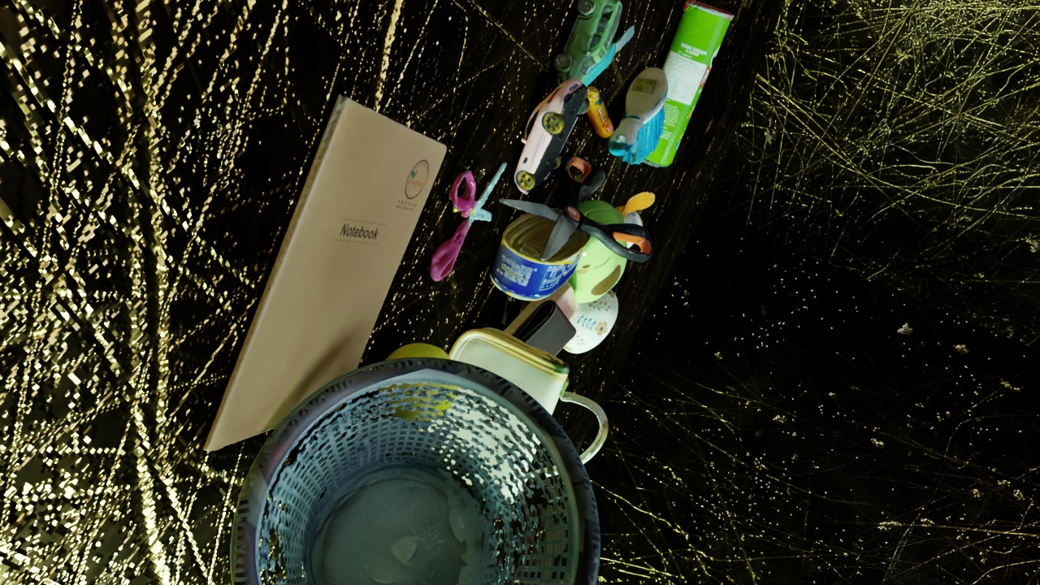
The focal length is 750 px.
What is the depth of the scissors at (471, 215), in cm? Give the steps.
Opposite edges: (469, 170), (438, 281)
True size across the view ≈ 9.7 cm
Size in pixels = sqrt((469 - 438)^2 + (281 - 170)^2) = 115 px
Depth = focal length * true size / size in pixels = 750 * 9.7 / 115 = 63.3 cm
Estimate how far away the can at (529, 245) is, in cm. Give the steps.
Opposite edges: (552, 220), (521, 300)
True size across the view ≈ 8.9 cm
Size in pixels = sqrt((552 - 521)^2 + (300 - 220)^2) = 86 px
Depth = focal length * true size / size in pixels = 750 * 8.9 / 86 = 77.6 cm
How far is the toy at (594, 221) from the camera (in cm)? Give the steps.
Opposite edges: (545, 263), (651, 192)
True size across the view ≈ 16.5 cm
Size in pixels = sqrt((651 - 545)^2 + (263 - 192)^2) = 128 px
Depth = focal length * true size / size in pixels = 750 * 16.5 / 128 = 96.7 cm
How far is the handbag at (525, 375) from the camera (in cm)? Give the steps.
Opposite edges: (467, 331), (606, 439)
True size across the view ≈ 18.3 cm
Size in pixels = sqrt((606 - 467)^2 + (439 - 331)^2) = 176 px
Depth = focal length * true size / size in pixels = 750 * 18.3 / 176 = 78.0 cm
